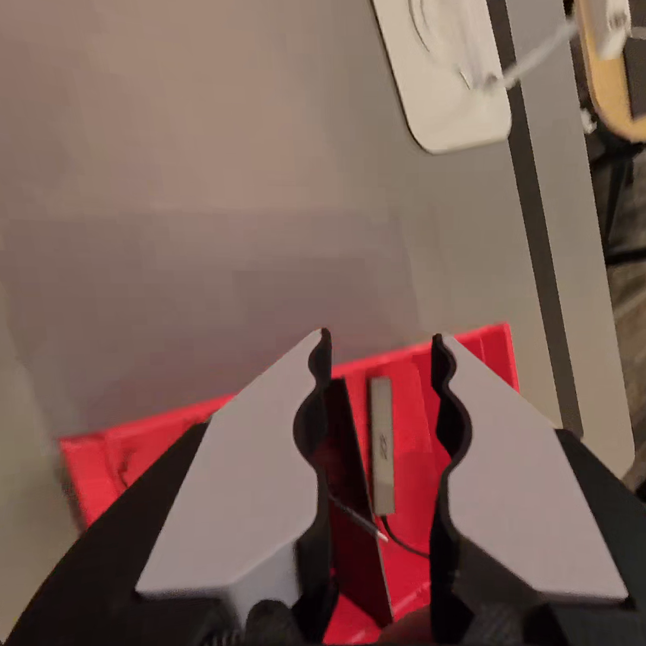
### How much more distant from the viewpoint is the surface at <227, 433> than the surface at <171, 590>?
0.031 m

### How much more distant from the viewpoint is the surface at <400, 302> than the surface at <107, 233>?
0.115 m

### camera to the surface at <279, 158> distance pls
0.361 m

### From this vantage point, how far off is the surface at <376, 220>?
0.405 m

